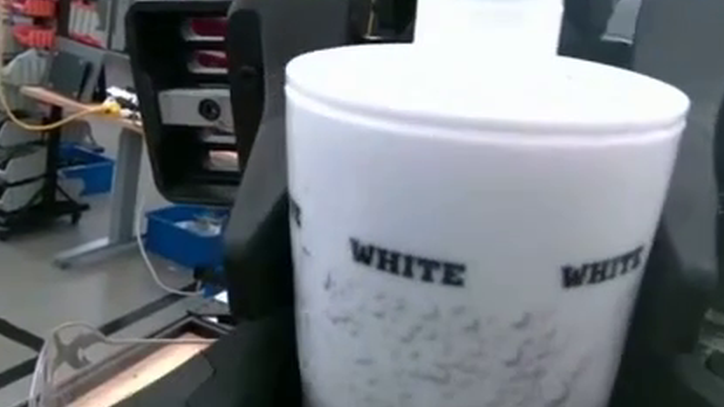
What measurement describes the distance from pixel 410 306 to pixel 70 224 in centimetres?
353.1

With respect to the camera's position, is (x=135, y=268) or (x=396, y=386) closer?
(x=396, y=386)

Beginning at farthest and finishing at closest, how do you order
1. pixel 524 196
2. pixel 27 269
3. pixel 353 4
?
1. pixel 27 269
2. pixel 353 4
3. pixel 524 196

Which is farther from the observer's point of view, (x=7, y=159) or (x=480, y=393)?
(x=7, y=159)

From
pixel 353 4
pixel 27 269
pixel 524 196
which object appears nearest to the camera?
pixel 524 196

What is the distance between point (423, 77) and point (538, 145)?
0.051ft

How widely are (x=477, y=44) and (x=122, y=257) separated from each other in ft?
10.403

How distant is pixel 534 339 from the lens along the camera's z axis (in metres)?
0.061

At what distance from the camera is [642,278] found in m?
0.069

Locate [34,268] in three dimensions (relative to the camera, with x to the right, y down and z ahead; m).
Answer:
(-1.503, 0.297, 2.648)

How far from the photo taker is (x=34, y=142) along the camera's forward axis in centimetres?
286.3

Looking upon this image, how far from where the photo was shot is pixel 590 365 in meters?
0.066

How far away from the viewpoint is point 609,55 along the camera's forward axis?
135 mm

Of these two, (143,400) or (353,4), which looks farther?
(353,4)

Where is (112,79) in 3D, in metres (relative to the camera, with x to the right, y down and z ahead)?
(-1.278, -0.637, 2.967)

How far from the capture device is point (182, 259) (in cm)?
293.6

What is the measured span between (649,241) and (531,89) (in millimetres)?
24

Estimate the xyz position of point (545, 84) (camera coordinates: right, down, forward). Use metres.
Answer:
(0.020, -0.013, 0.061)

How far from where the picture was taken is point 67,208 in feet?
10.400

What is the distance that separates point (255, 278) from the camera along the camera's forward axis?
7.9 cm

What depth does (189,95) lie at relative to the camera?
0.157 meters

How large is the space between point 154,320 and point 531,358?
102.26 inches

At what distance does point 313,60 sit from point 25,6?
305.8 centimetres
